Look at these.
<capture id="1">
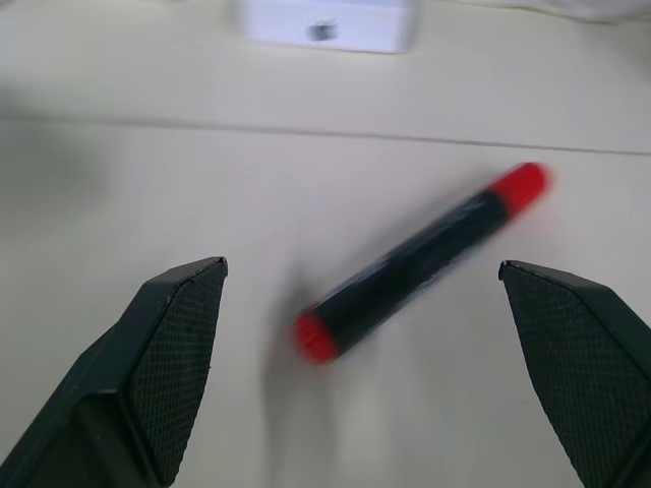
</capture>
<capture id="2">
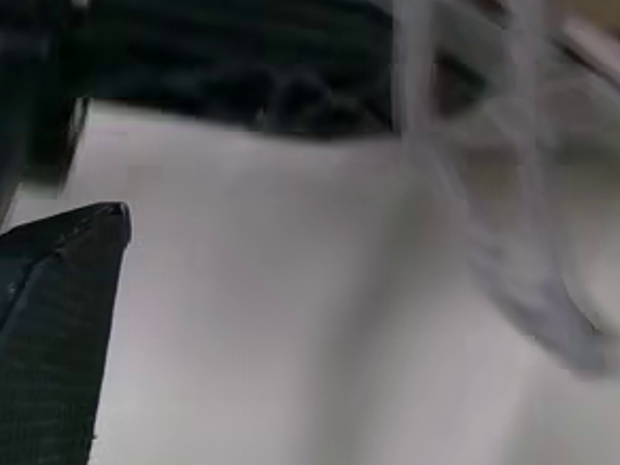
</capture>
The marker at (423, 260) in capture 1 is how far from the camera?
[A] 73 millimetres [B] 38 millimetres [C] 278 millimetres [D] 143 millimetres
[D]
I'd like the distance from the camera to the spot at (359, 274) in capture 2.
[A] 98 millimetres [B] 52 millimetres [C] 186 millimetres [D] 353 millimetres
[C]
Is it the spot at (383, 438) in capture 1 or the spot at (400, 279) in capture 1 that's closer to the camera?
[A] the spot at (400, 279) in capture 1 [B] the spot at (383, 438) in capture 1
[B]
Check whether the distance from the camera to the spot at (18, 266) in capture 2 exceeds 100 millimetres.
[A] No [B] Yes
[A]
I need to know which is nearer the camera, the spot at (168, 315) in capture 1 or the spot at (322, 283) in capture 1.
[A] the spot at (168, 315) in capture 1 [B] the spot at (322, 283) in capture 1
[A]
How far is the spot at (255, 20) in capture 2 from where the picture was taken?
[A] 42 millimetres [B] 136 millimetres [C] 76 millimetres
[B]
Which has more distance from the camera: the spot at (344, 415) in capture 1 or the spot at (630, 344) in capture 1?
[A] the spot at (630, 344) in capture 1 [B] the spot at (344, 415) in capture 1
[B]
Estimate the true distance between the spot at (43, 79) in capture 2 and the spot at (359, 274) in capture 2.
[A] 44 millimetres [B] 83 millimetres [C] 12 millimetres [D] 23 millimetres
[B]
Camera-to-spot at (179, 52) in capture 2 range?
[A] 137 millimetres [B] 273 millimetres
[A]
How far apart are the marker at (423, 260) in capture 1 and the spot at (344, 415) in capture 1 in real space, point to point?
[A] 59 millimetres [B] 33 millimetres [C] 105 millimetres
[A]
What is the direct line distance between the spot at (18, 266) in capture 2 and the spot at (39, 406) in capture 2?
12 millimetres.
